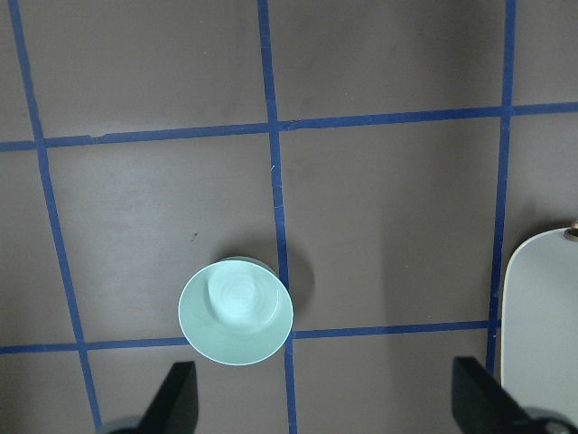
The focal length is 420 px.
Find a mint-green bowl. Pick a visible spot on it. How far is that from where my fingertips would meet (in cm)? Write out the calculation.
Where the fingertips would meet: pixel (321, 368), depth ≈ 16.0 cm
Mint-green bowl: pixel (236, 307), depth ≈ 47.7 cm
Ahead = object depth − fingertip depth = 47.7 − 16.0 = 31.7 cm
Right of the fingertips ≈ -7.4 cm
Down from the fingertips ≈ 4.5 cm
Distance = √(ahead² + right² + down²) = √(31.7² + (-7.4)² + 4.5²) = 32.9 cm
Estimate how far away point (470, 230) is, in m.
0.452
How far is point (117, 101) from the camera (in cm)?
42.2
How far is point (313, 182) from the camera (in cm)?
44.1
